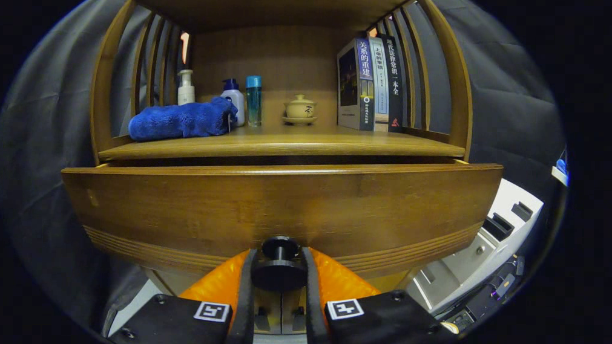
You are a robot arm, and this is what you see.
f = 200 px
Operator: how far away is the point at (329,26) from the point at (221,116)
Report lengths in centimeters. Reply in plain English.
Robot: Straight-line distance, the point at (221,116) to the point at (329,26): 51.7 cm.
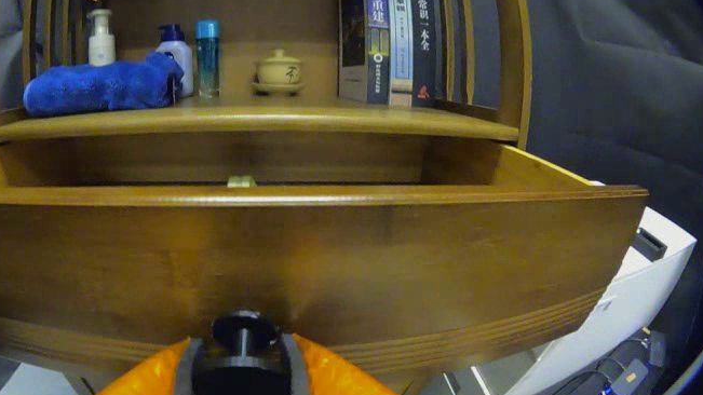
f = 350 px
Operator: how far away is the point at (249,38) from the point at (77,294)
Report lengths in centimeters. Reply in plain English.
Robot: Straight-line distance, the point at (77,294) to the point at (249,38): 58.8 cm.
